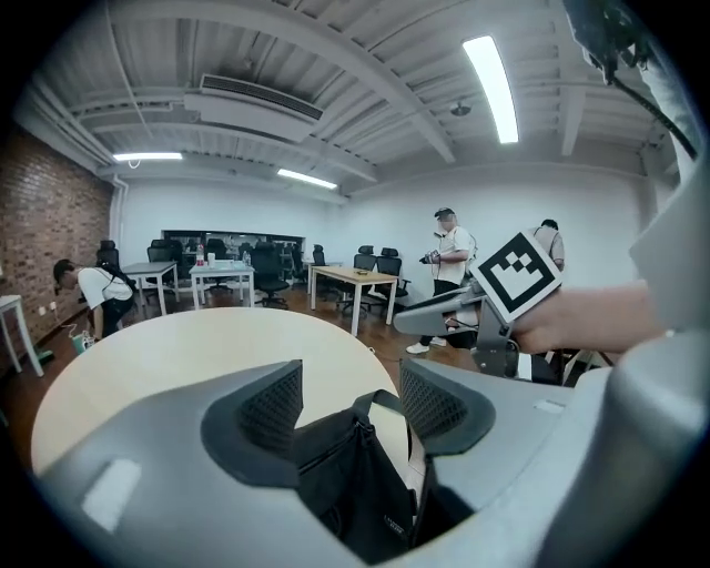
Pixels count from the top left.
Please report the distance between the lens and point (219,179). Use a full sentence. Point (219,179) has a depth from the camera of 2.50 m.
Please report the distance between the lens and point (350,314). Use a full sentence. Point (350,314) has a depth from the camera of 2.87 m.
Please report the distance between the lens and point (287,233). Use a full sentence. Point (287,233) has a depth from the camera of 4.31 m.
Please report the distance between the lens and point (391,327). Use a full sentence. Point (391,327) has a depth from the camera of 2.47 m.
